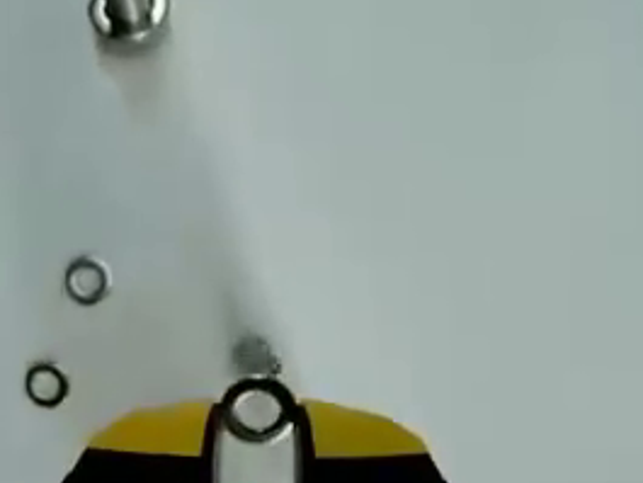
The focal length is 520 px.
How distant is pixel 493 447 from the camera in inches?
8.20

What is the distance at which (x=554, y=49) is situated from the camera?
25.5 centimetres

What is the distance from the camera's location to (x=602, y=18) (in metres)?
0.270

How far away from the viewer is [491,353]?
216 mm

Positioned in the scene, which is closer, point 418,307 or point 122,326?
point 122,326

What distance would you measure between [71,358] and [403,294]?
0.136 metres

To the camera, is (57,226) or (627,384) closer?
(57,226)

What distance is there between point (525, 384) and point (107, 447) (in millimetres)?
189

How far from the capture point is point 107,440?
3.29 inches

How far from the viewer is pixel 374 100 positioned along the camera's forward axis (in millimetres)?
226

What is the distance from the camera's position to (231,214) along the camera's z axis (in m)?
0.205

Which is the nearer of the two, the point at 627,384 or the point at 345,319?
the point at 345,319

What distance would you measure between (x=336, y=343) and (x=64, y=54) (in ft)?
0.573

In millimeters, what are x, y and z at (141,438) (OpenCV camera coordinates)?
(-31, 37, 86)

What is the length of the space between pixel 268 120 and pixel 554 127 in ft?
0.483

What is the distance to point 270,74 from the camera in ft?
0.719

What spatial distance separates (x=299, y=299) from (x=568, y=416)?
0.143 m

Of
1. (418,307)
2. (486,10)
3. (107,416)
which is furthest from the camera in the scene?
(486,10)

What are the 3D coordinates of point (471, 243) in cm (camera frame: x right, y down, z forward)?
(6.7, 0.2, 22.3)

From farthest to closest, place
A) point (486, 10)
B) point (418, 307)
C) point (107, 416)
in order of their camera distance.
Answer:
point (486, 10) → point (418, 307) → point (107, 416)

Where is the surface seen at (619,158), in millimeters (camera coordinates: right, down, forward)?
(167, -40, 250)

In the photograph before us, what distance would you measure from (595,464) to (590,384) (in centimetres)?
4.3

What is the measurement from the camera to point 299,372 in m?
0.199
